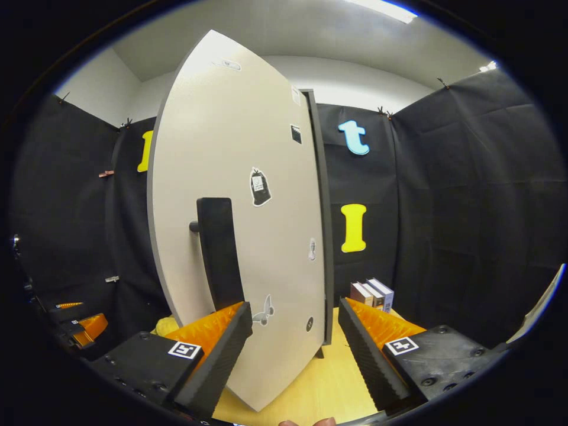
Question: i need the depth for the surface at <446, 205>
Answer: 657 mm.

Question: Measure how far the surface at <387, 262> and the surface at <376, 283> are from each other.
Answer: Somewhere around 479 mm.

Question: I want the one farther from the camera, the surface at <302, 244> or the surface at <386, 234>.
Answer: I'd go with the surface at <386, 234>.

